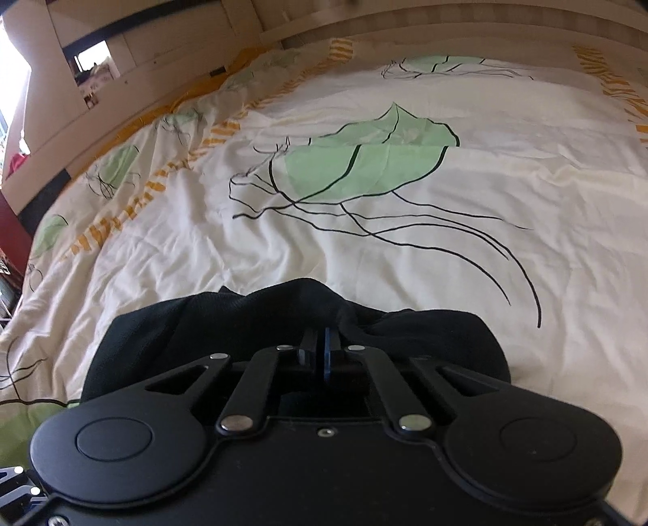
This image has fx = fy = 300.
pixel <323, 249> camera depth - 9.3 inches
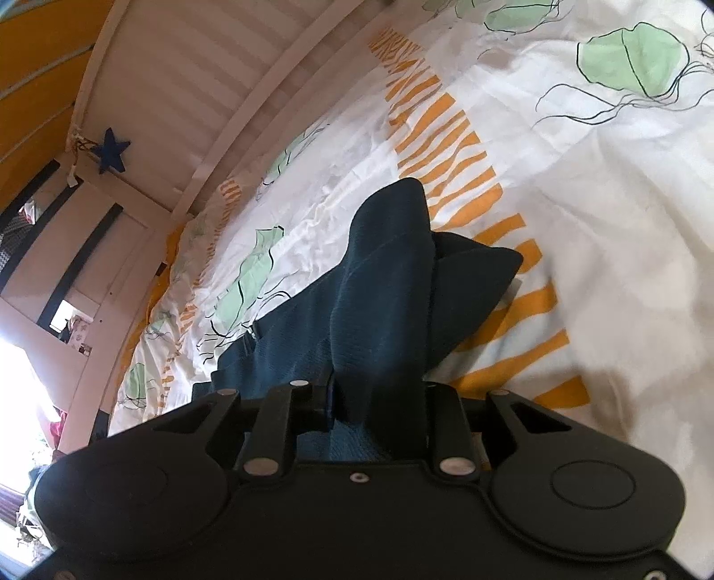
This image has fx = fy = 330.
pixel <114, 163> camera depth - 46.2 inches
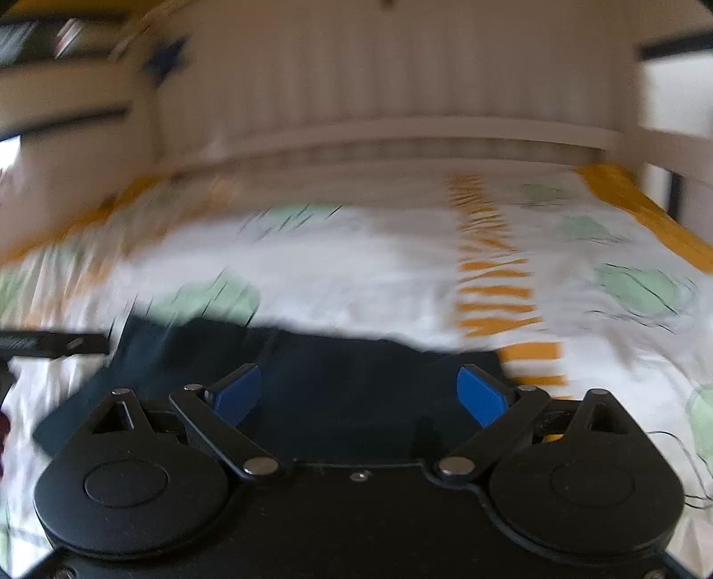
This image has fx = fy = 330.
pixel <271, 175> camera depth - 42.0 inches
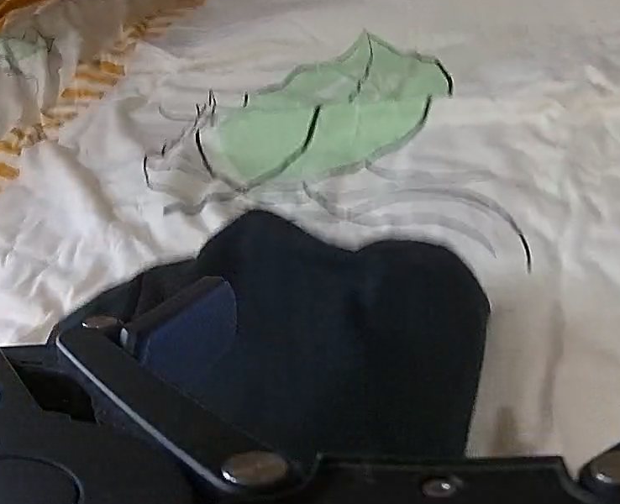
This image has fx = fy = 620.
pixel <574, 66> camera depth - 18.1 inches
